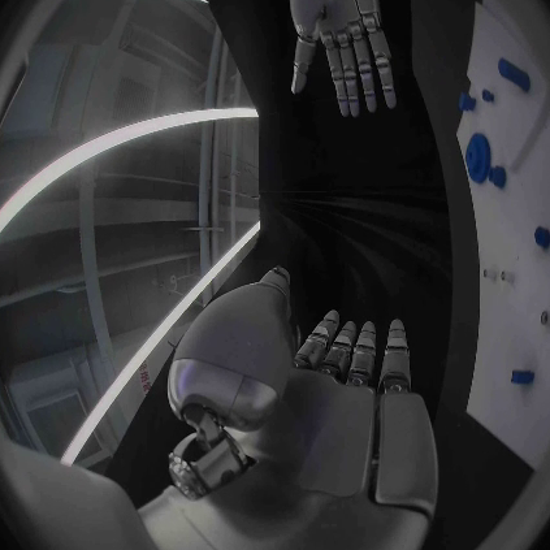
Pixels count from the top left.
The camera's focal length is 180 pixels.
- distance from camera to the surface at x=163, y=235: 2.07 m
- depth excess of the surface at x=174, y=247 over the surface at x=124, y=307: 0.53 m
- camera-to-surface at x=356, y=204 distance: 1.03 m
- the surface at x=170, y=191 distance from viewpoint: 2.05 m
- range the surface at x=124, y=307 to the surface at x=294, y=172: 2.29 m
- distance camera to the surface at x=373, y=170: 0.98 m
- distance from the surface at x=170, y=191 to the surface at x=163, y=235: 0.48 m
